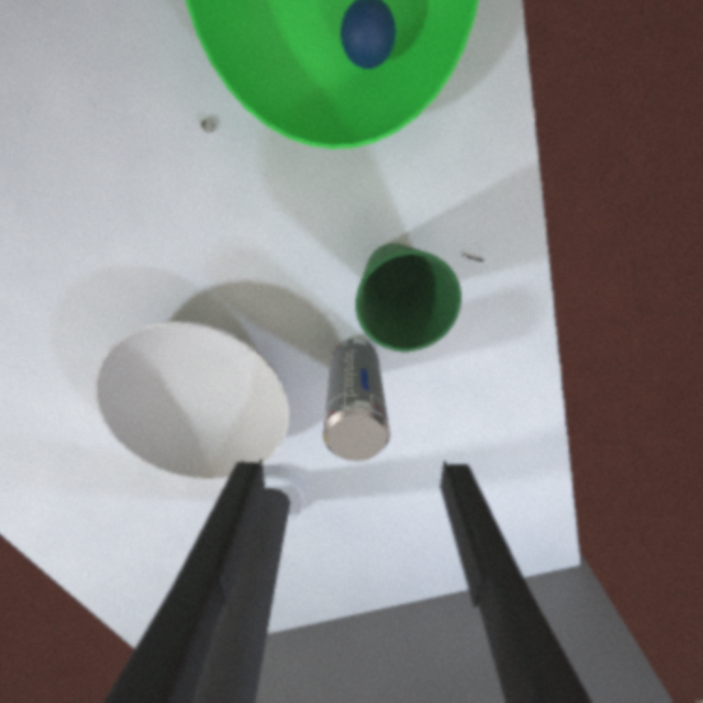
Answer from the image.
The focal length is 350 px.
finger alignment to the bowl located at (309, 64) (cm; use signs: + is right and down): [-4, -16]
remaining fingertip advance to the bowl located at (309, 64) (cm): 27
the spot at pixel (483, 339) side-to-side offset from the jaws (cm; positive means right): +14
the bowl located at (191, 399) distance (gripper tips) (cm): 37
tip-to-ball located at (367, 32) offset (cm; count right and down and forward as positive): [+1, -17, +23]
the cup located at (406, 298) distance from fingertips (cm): 27
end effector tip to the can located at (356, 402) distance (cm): 17
